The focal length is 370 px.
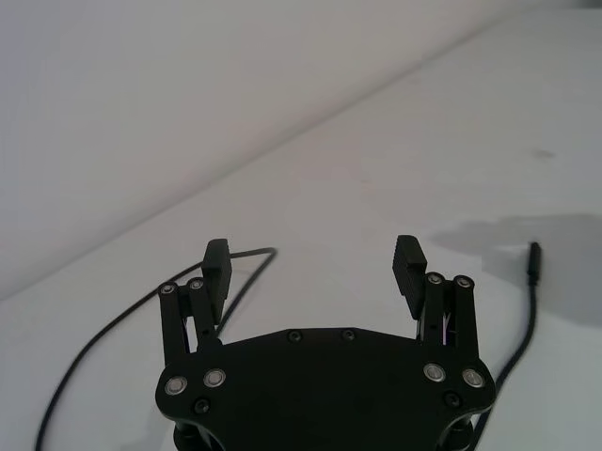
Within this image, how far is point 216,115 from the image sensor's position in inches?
19.87

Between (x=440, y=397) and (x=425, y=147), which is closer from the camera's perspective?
(x=440, y=397)

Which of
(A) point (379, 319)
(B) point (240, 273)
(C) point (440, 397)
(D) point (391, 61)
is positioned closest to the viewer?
(C) point (440, 397)

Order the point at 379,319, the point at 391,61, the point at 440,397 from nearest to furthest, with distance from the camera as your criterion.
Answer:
1. the point at 440,397
2. the point at 379,319
3. the point at 391,61

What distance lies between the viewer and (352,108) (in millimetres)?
606

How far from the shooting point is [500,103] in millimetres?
489

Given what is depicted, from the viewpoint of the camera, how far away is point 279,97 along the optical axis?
0.561 meters

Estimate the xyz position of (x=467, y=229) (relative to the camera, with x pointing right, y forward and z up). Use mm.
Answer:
(155, 341, -2)

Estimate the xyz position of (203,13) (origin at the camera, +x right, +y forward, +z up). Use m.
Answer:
(-0.118, 0.448, 0.261)

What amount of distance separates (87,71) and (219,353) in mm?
394

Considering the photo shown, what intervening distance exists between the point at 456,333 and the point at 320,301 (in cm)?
19.9

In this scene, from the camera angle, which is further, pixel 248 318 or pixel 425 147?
pixel 425 147

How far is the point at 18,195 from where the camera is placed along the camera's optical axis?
0.385m

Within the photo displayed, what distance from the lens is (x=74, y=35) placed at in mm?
372

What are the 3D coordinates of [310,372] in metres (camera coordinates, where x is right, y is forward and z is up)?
(0.003, 0.113, -0.045)

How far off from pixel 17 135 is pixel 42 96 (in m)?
0.047

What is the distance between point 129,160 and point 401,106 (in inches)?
15.30

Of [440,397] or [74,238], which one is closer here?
[440,397]

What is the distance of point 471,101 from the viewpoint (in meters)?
0.513

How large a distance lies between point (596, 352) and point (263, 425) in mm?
256

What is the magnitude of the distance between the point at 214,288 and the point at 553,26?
79.0cm

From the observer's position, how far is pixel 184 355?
4.74 inches

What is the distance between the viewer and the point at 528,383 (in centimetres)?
24.0
